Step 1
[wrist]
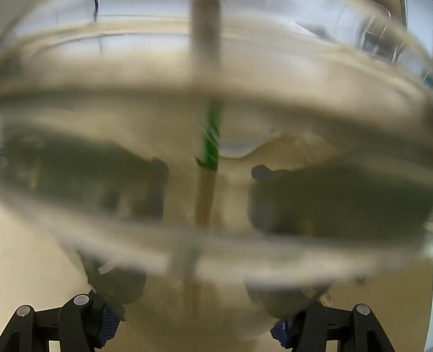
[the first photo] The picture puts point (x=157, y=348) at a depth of 9.8 cm.
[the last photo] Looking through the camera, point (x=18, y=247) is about 13.3 cm away.
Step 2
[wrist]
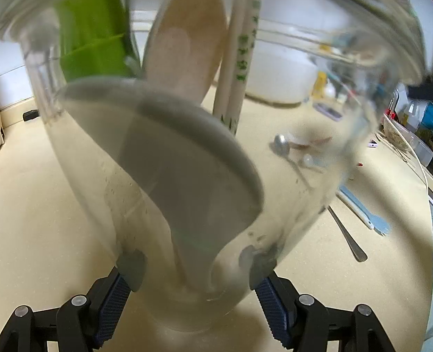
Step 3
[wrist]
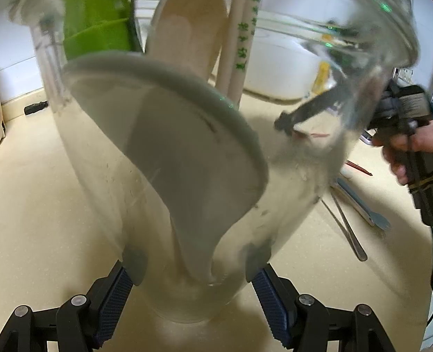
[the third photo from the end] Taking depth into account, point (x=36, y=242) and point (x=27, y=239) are 1.4 cm apart.
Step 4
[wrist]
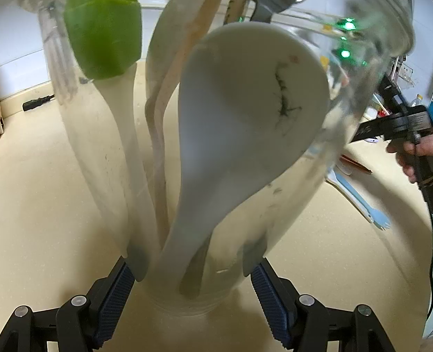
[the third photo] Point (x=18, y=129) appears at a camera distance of 26.3 cm.
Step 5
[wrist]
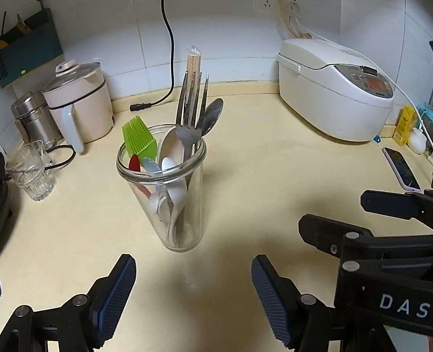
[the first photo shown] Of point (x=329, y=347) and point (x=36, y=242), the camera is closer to point (x=329, y=347).
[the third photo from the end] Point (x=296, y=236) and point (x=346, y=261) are 5.6 cm apart.
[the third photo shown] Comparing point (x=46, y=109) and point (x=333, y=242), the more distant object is point (x=46, y=109).
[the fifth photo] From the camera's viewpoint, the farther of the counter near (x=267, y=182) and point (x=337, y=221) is the counter near (x=267, y=182).
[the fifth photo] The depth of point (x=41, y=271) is 23.2 cm.
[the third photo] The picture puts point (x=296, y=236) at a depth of 17.1 cm.
